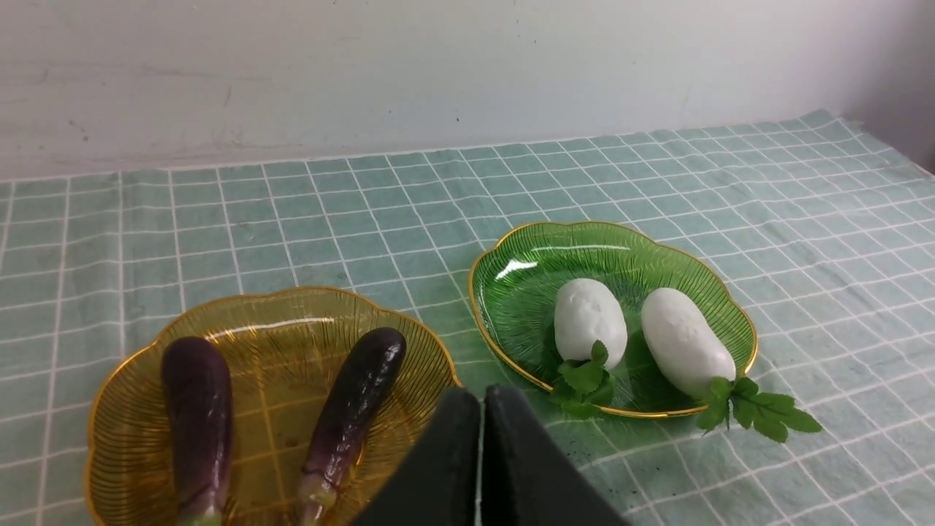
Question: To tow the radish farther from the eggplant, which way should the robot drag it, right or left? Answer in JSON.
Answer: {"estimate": "right"}

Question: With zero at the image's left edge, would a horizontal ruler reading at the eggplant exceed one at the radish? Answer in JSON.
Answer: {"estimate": "no"}

